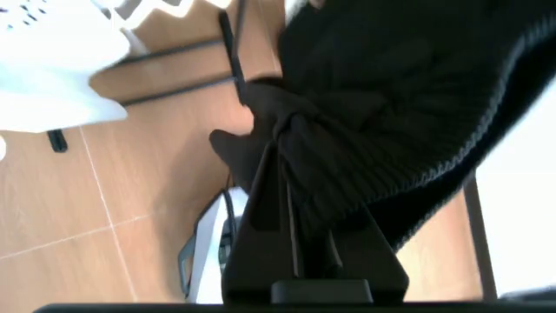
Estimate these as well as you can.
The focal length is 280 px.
**Quick one: the spot at (503, 220) nearer the lens than the spot at (536, 188)?
[a] No
[b] Yes**
[a]

**Would the spot at (102, 171) be more than 2000 millimetres from the camera in this shot?
[a] Yes
[b] No**
[b]

**Guess how far the spot at (50, 191) is from the lens.
[a] 2454 millimetres
[b] 1143 millimetres**
[b]

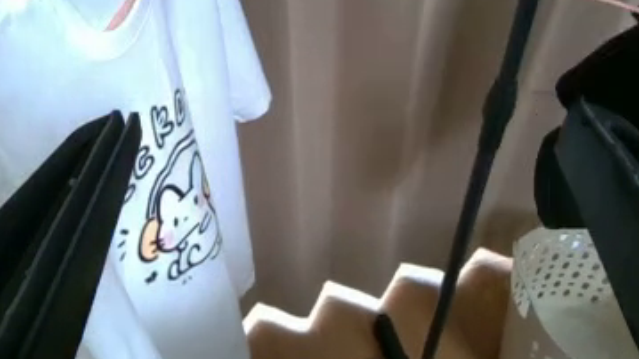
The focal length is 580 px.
**Quick one: the spot at (397, 221) nearer the lens than the spot at (146, 269)?
[a] No
[b] Yes**
[a]

**Would the spot at (431, 288) be more than 640 millimetres from the camera in this shot?
[a] No
[b] Yes**
[b]

**Guess how far the spot at (387, 219) is from the lens.
[a] 1181 millimetres
[b] 116 millimetres
[c] 252 millimetres
[d] 546 millimetres**
[a]

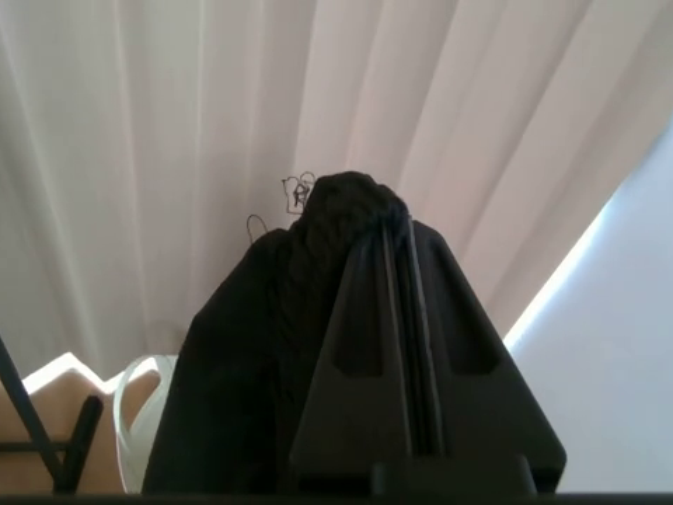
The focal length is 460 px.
**Quick one: the spot at (515, 90) nearer the lens than the spot at (18, 296)?
[a] Yes
[b] No**
[a]

**Would the spot at (417, 32) be more than 400 millimetres from the camera in this shot?
[a] No
[b] Yes**
[b]

**Guess how far the spot at (206, 153) is from the lens.
[a] 775 millimetres
[b] 1417 millimetres**
[a]

